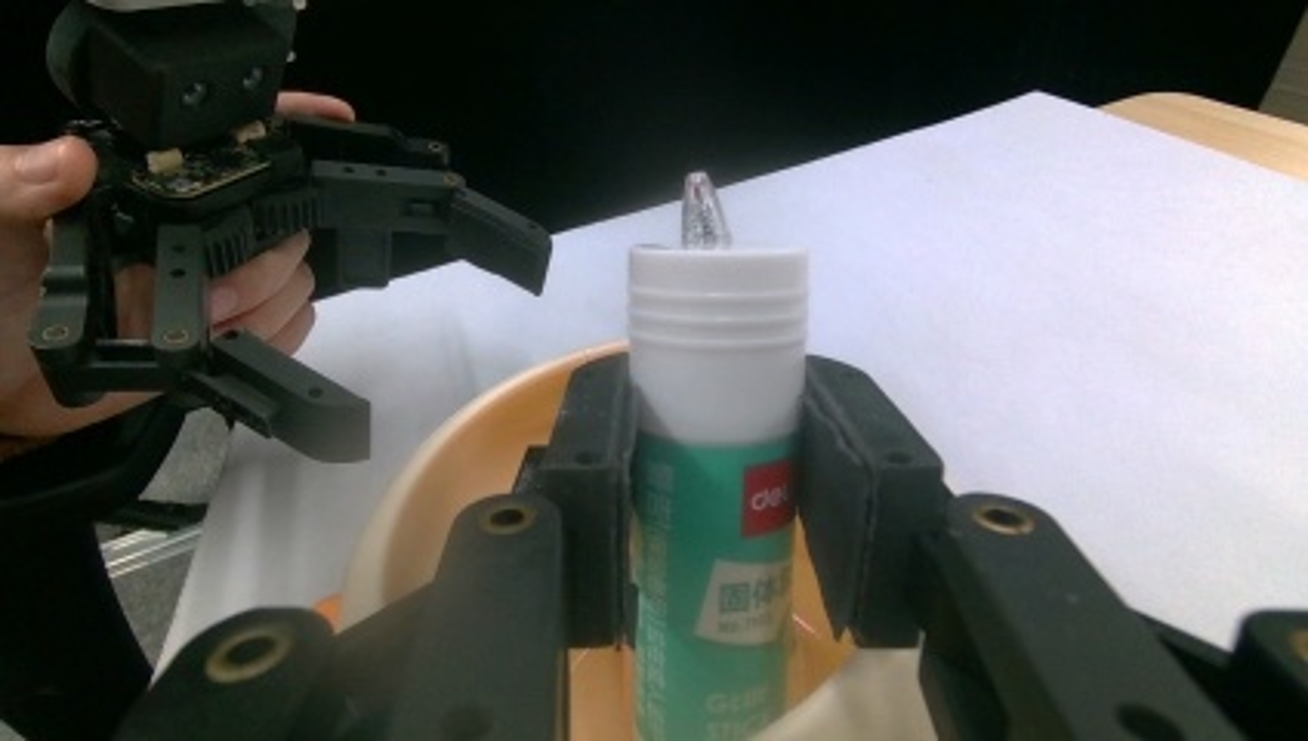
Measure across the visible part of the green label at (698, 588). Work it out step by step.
Actual span ≈ 2.0 cm
Edge pixels: (640, 588), (788, 588)
Span in pixels = 788 − 640 = 148 px
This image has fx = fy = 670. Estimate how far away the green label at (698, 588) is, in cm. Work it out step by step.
Distance from the camera = focal length × actual span ÷ span in pixels = 670 × 2.0 ÷ 148 = 9.1 cm
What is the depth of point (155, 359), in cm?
15.4
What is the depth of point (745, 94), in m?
0.735
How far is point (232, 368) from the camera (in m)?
0.157
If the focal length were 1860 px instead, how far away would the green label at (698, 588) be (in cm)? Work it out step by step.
Distance from the camera = focal length × actual span ÷ span in pixels = 1860 × 2.0 ÷ 148 = 25.1 cm
